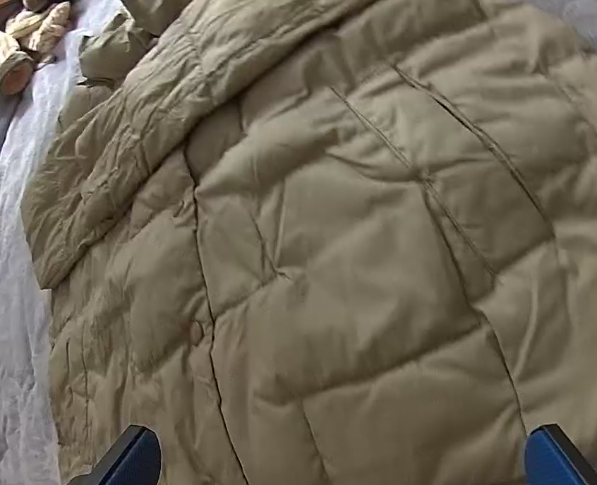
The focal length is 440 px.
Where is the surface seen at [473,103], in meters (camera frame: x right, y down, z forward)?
(0.086, -0.073, 0.201)

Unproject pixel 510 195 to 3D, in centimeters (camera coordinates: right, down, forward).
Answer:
(9.2, -2.3, 17.6)

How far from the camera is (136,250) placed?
32.5 cm

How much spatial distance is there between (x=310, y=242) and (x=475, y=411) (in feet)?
0.389

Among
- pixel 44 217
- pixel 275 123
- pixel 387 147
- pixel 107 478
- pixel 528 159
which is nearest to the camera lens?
pixel 107 478

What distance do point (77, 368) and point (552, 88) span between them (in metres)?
0.431

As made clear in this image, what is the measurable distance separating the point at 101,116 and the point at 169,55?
0.372ft

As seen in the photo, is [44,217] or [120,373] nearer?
[120,373]

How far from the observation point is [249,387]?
0.728ft

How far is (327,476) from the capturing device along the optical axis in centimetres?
18.3

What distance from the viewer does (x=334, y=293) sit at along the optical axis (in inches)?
8.28

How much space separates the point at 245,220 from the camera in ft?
0.870

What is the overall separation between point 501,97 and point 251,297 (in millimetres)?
172

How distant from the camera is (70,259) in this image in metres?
0.427

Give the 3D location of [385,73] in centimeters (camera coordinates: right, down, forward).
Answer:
(5.0, -10.4, 24.6)

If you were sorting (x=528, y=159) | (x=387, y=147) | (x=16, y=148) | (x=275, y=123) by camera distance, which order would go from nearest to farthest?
(x=528, y=159)
(x=387, y=147)
(x=275, y=123)
(x=16, y=148)

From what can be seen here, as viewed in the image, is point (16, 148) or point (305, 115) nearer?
point (305, 115)

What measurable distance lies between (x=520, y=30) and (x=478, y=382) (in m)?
0.195

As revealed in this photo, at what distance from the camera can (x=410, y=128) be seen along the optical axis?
217mm

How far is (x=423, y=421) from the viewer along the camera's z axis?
0.169 metres

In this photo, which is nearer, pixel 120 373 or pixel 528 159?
pixel 528 159

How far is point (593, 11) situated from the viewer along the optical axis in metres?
0.197

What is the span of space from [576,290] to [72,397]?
420mm
